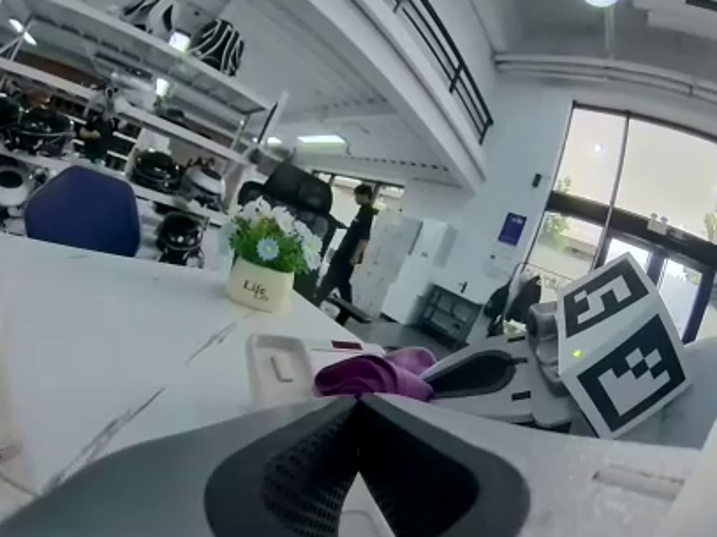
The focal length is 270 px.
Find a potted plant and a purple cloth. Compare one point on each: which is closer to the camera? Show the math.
Potted plant: pixel (273, 245), depth ≈ 42.1 cm
Purple cloth: pixel (367, 374), depth ≈ 19.3 cm
Depths: 19.3 < 42.1
Answer: purple cloth
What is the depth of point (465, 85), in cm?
317.4
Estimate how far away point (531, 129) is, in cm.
345.0
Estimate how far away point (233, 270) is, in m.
0.457
